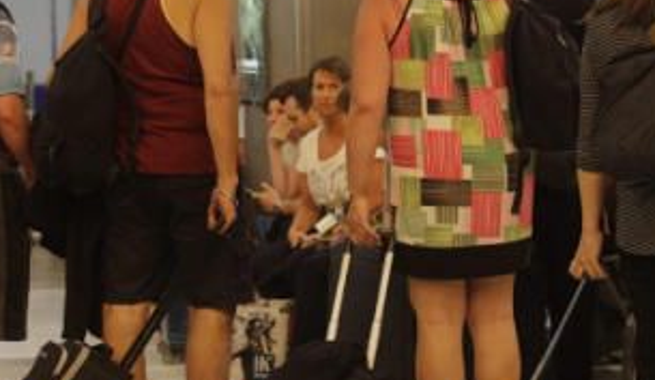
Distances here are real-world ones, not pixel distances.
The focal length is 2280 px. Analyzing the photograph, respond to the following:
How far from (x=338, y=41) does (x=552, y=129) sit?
331cm

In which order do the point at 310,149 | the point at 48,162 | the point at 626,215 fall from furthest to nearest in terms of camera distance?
the point at 310,149 > the point at 48,162 > the point at 626,215

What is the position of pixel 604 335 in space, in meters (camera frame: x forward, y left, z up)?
(7.69, -0.93, -0.49)

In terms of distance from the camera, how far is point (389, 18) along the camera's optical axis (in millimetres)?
5536

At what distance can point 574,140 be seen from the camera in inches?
233

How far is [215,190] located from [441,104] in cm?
80

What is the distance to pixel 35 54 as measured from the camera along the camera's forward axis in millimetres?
36011

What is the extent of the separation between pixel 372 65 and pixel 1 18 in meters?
1.24

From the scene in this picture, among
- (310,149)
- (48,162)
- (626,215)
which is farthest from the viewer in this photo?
(310,149)

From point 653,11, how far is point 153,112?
62.7 inches

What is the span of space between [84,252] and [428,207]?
1.22 metres

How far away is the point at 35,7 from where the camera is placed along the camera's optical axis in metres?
35.6

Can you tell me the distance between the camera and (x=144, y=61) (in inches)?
238

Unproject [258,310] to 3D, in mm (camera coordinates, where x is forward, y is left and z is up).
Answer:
(7848, 236, -413)

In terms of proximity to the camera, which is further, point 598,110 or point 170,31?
point 170,31

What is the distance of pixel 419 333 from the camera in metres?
5.59

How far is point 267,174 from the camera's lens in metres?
9.64

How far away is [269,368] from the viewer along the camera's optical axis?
7.79m

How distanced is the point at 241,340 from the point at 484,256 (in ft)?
8.42

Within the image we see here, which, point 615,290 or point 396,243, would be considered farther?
point 615,290

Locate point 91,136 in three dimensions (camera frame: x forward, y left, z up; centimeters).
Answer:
(596, 62, 14)

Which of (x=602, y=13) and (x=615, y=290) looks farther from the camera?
(x=615, y=290)

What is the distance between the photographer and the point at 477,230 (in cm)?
547
